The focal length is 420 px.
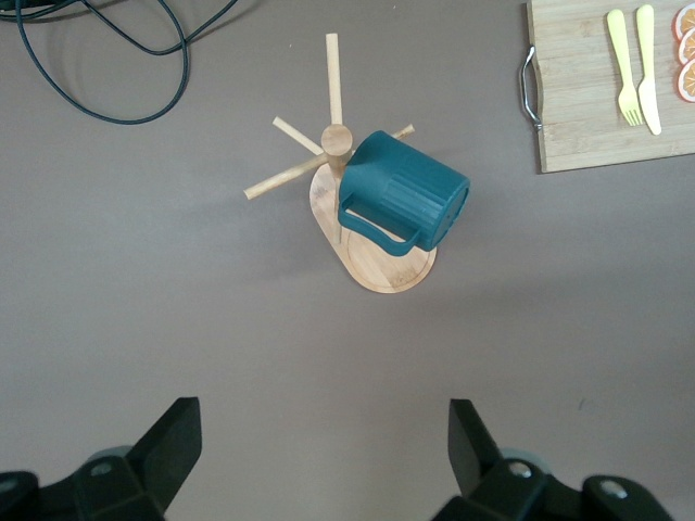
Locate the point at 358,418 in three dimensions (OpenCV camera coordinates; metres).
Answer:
(0.012, 0.234, 0.641)

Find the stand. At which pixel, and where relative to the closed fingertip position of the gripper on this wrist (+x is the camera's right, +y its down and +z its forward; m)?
(379, 266), offset (0.052, -0.060, 0.447)

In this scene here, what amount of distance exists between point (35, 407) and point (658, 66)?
1.030m

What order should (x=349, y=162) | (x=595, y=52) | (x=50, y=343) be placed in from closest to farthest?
(x=349, y=162)
(x=595, y=52)
(x=50, y=343)

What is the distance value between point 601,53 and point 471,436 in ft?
2.134

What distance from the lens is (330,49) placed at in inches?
13.02

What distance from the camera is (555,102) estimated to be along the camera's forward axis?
1.921ft

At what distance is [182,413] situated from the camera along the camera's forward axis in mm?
136

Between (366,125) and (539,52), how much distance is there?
0.846ft

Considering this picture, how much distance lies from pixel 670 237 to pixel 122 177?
2.660 feet

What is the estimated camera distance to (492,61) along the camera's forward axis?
0.595 metres

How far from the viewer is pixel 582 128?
589 mm

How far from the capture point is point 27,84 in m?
0.589

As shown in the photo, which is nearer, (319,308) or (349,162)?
(349,162)

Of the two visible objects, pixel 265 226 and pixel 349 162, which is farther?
pixel 265 226

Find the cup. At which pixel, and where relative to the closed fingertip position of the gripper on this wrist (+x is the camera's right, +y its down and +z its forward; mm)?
[407,197], offset (59, -120, 195)

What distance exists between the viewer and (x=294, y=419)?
640 millimetres

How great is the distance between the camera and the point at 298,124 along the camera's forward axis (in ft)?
1.970

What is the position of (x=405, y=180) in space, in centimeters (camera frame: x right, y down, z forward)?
(4.7, -7.2, 36.0)
